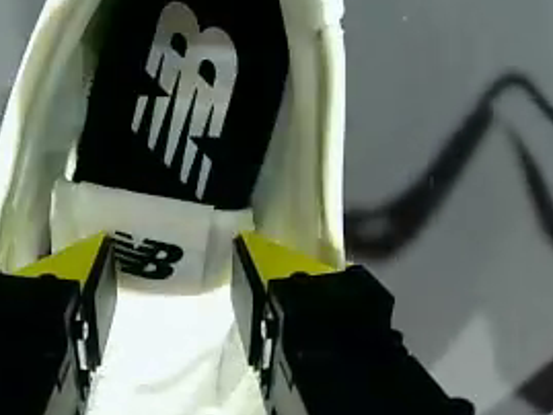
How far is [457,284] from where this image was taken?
0.780 feet

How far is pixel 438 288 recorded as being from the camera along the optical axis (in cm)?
23.5

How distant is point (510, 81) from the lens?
211mm

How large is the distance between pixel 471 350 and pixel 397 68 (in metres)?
0.190

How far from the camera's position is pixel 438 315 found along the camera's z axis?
24.1cm

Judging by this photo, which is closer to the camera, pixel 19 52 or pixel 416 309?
pixel 19 52

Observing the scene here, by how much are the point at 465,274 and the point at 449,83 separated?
0.108 metres

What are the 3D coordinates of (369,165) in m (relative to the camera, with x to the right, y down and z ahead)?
(0.043, -0.018, 0.201)

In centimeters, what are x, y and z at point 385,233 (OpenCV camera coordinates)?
(5.4, 1.5, 21.5)

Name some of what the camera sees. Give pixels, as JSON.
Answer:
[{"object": "black insole", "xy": [186, 87]}, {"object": "shoe tongue", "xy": [155, 335]}]

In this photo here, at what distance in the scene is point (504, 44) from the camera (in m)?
0.205

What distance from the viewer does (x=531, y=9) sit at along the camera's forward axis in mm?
205

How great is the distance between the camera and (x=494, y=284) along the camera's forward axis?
0.247m

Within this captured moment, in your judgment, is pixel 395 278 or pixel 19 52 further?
pixel 395 278

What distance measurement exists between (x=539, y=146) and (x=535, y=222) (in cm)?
4.7

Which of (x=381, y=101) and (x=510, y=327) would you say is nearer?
(x=381, y=101)

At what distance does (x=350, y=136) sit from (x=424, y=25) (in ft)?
0.214

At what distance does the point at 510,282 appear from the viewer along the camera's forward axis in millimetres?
252
